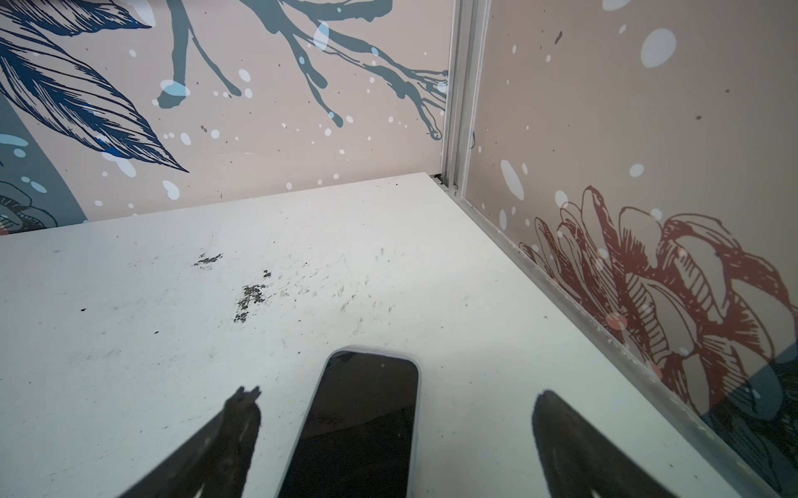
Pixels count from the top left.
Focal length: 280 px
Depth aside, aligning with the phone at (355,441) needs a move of 2 cm left and 10 cm down.
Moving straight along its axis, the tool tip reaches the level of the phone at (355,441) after 4 cm.
